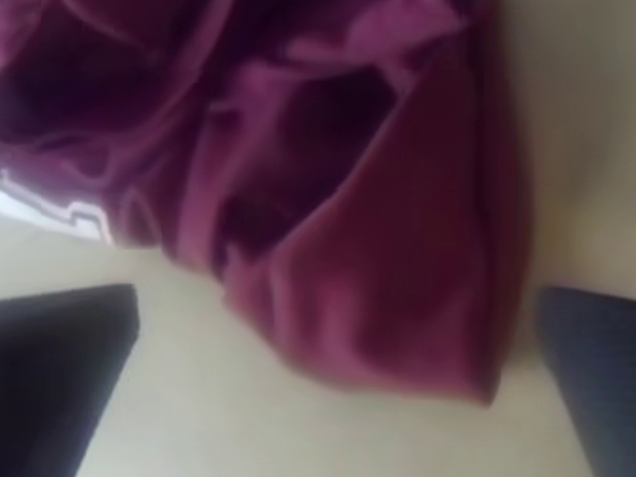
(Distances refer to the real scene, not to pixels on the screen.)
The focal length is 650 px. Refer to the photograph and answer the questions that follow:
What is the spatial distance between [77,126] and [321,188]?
0.274 ft

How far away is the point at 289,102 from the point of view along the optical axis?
15.1 cm

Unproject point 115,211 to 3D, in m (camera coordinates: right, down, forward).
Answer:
(-0.065, -0.007, 0.199)

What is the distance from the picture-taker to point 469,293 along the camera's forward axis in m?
0.138

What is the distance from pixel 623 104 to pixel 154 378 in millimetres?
154

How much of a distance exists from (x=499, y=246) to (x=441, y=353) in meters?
0.028

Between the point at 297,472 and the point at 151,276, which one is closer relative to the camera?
the point at 297,472

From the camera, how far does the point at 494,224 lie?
14.3 centimetres

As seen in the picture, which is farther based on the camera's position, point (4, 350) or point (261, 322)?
point (261, 322)

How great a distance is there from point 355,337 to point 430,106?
5.3cm

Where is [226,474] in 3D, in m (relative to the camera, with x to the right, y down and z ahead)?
(-0.026, 0.066, 0.171)

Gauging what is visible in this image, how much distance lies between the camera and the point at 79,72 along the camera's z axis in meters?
0.175

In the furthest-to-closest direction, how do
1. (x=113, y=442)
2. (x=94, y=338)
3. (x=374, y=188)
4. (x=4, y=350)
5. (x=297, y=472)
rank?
(x=113, y=442), (x=297, y=472), (x=374, y=188), (x=94, y=338), (x=4, y=350)

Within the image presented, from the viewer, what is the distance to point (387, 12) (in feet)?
0.486

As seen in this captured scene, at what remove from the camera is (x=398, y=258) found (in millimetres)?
137

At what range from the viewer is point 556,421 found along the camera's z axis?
13.3cm

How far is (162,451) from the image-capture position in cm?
18.3

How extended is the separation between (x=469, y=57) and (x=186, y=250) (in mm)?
90

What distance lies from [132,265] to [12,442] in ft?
0.452

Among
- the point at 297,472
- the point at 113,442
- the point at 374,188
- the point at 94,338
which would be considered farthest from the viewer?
the point at 113,442

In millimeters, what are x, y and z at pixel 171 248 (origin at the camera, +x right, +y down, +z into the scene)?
(-42, 4, 181)

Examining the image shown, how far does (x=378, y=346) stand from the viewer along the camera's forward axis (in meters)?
0.138

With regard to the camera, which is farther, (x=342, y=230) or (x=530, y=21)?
(x=530, y=21)
